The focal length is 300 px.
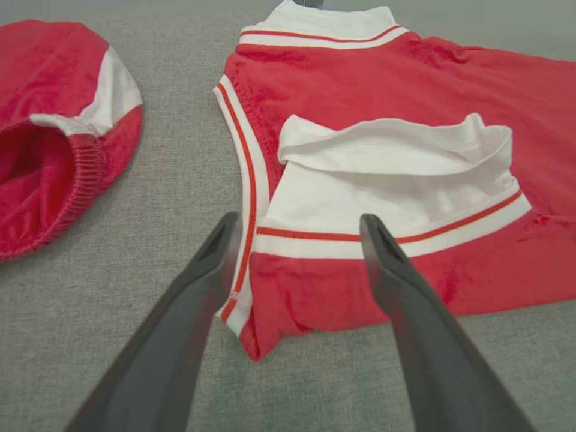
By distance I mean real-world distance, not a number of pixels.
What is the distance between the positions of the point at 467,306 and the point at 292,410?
3.98 inches

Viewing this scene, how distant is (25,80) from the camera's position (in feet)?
0.552

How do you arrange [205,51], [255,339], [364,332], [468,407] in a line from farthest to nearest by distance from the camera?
[205,51], [364,332], [255,339], [468,407]

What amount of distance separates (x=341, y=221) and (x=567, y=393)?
15.0 cm

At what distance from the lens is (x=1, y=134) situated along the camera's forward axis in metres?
0.133

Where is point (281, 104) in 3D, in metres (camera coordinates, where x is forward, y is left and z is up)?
(0.200, 0.005, 0.077)

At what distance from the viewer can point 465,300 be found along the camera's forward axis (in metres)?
0.151

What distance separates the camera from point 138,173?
176 mm

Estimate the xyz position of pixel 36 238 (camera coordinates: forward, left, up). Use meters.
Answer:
(0.141, 0.123, -0.011)

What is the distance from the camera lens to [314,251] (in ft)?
0.457

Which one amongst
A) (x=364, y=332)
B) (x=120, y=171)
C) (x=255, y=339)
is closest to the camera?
(x=255, y=339)

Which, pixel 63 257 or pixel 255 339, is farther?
pixel 63 257

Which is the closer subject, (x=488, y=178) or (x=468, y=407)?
(x=468, y=407)

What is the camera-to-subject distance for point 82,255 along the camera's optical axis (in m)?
0.152

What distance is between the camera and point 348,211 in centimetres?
15.3

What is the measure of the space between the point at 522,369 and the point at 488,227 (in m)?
0.076

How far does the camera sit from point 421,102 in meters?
0.226

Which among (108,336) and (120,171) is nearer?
(108,336)

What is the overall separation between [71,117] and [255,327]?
0.495 feet

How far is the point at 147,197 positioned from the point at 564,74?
1.318ft

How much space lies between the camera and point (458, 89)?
0.240 meters

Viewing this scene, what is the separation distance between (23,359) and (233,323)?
99 millimetres

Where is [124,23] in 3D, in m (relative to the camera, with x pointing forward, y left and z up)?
(0.265, 0.154, 0.182)
